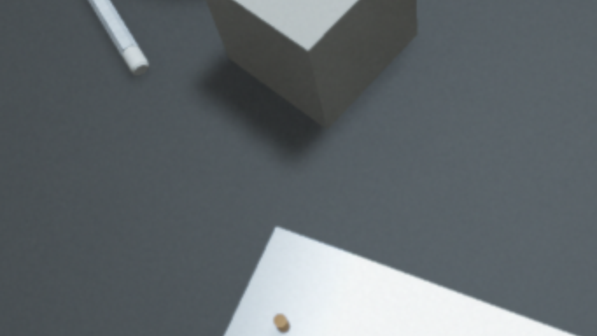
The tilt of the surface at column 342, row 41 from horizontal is 90 deg.
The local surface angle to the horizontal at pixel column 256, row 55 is 90 deg.
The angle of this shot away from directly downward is 27 deg.
